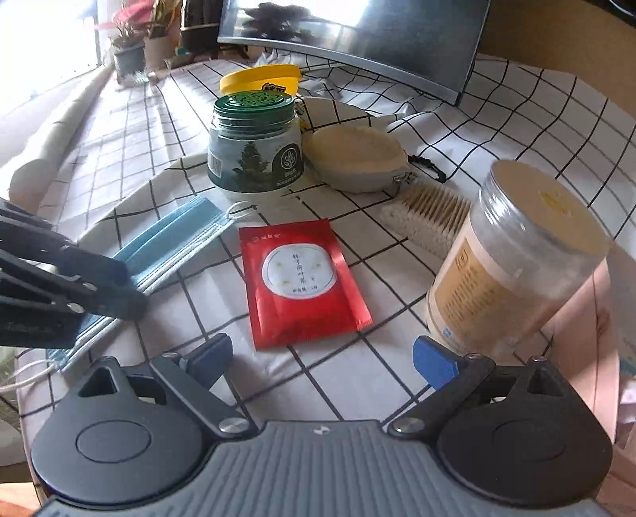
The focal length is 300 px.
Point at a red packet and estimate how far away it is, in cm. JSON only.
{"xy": [303, 295], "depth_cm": 17.3}
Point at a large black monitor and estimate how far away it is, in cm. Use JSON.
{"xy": [422, 43], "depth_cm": 23.3}
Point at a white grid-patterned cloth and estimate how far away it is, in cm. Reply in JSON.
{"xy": [544, 119], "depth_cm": 24.6}
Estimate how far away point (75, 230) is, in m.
0.205
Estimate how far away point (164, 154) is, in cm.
29.7
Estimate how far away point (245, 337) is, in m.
0.159
